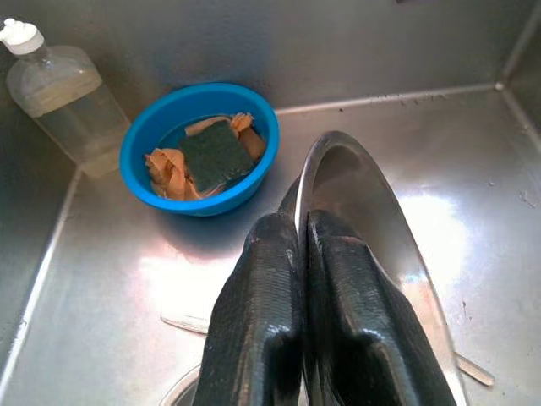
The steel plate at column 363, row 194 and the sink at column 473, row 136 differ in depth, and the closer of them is the steel plate.
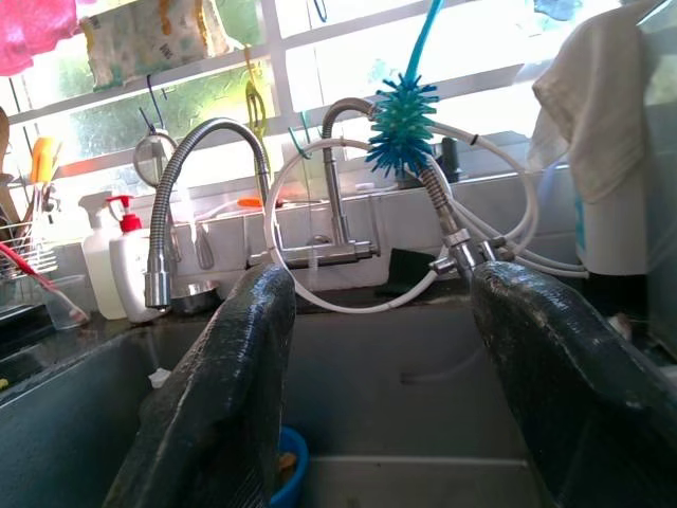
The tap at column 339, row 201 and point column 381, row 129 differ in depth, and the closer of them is point column 381, row 129.
